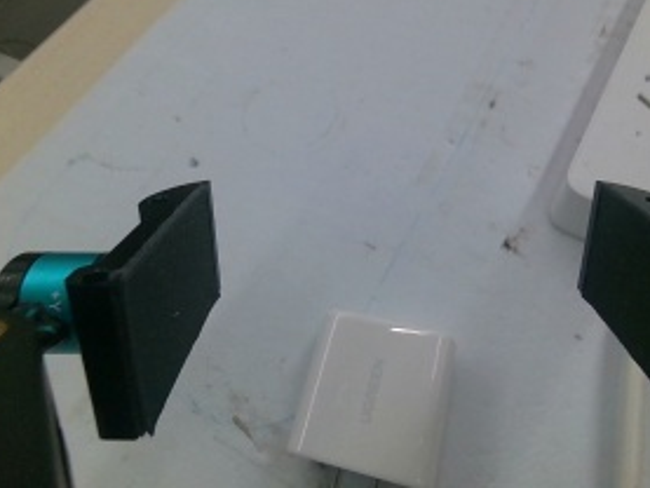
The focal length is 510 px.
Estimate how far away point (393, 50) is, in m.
0.277
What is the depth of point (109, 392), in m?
0.071
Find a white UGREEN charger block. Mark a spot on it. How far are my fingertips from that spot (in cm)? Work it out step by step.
Where the fingertips would meet: pixel (398, 239), depth ≈ 11.4 cm
White UGREEN charger block: pixel (374, 407), depth ≈ 16.2 cm
Forward = object depth - fingertip depth = 16.2 - 11.4 = 4.8 cm
Right of the fingertips ≈ -0.3 cm
Down from the fingertips ≈ 5.7 cm
Total distance = sqrt(forward^2 + right^2 + down^2) = sqrt(4.8^2 + (-0.3)^2 + 5.7^2) = 7.5 cm
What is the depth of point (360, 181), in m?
0.238
